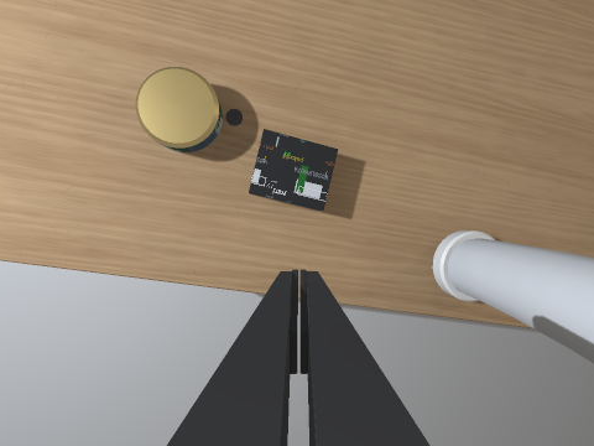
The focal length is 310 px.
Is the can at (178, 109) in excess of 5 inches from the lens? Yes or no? Yes.
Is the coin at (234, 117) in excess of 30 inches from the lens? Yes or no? No.
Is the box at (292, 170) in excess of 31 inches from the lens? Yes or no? No.
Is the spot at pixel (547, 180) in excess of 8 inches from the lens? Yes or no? Yes.
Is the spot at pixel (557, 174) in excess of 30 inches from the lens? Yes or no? No.
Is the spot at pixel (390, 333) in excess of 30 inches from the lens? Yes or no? Yes.
